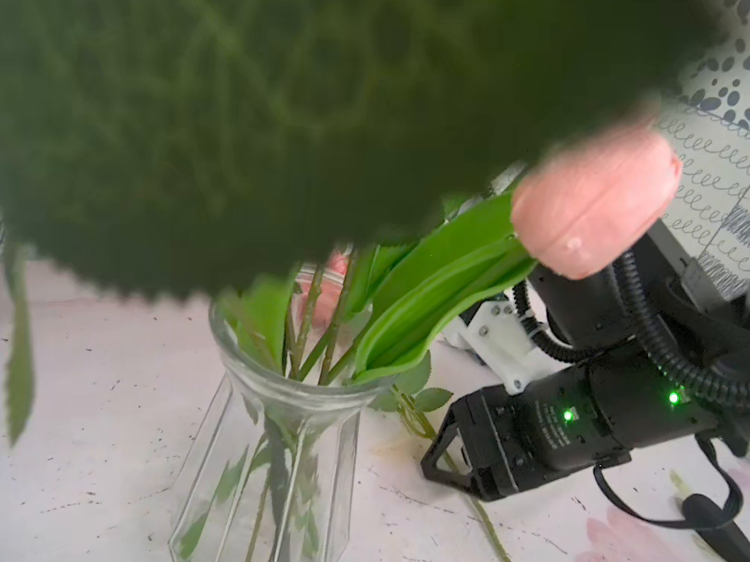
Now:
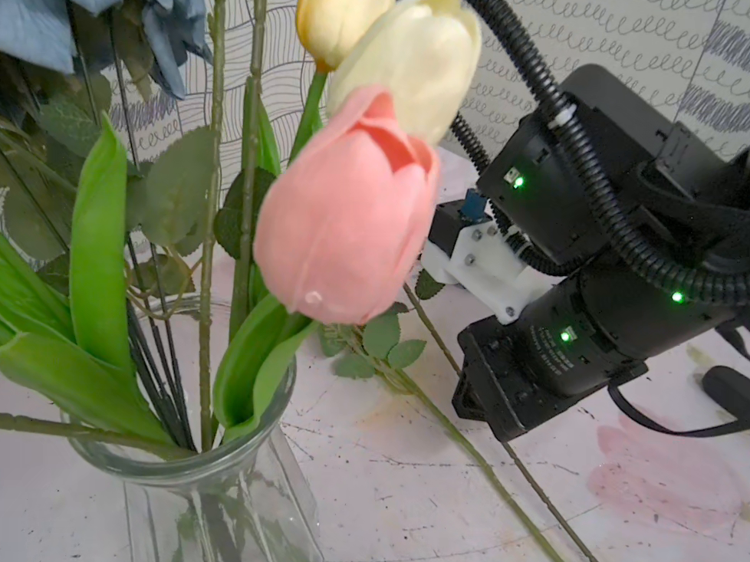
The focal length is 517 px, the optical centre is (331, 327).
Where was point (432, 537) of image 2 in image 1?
out of view
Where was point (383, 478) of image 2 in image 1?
[390, 506]
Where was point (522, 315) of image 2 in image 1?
moved
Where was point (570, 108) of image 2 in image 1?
moved
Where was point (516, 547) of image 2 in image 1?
out of view
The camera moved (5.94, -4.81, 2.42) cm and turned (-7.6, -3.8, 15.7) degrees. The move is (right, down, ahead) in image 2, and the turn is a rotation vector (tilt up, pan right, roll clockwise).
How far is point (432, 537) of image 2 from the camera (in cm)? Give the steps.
Match in image 1: out of view, so can't triangulate
Depth by eye: about 34.8 cm
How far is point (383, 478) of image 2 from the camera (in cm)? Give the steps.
Match in image 1: (390, 506)
Lens distortion: small, but non-square pixels can throw off triangulation
Depth by eye: about 37.8 cm
